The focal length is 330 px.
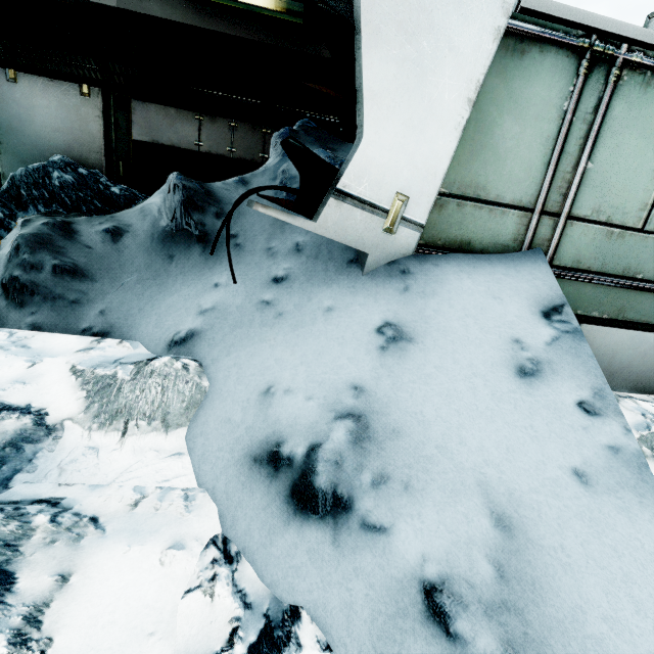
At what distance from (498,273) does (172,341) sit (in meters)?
2.37

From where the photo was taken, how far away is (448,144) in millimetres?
2195

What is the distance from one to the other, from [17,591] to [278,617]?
81cm

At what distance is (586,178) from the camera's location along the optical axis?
2385mm

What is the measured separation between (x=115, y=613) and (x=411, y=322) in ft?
5.96

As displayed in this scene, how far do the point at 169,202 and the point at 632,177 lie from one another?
3.99 metres

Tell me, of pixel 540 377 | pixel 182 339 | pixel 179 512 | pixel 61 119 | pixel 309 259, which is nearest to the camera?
pixel 179 512

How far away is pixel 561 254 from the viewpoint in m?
2.56

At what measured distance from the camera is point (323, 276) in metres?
2.43

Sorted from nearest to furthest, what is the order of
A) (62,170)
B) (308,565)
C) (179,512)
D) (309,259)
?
(308,565)
(179,512)
(309,259)
(62,170)

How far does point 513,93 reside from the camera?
2.15 m

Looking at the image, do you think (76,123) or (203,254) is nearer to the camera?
(203,254)

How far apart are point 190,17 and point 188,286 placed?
12.3 ft

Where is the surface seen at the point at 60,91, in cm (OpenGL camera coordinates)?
(-406, 359, -499)

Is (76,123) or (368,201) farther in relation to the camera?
(76,123)

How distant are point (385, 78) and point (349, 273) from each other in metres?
1.18

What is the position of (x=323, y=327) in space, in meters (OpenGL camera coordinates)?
(-0.02, 0.00, -2.11)

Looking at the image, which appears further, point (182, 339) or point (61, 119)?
point (61, 119)

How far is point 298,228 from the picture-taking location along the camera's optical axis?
2.81 meters

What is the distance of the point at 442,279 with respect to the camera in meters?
2.29

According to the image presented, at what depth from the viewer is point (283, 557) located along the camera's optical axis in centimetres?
125

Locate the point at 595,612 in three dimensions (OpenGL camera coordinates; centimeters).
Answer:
(82, -88, -100)

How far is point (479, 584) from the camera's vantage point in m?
1.04
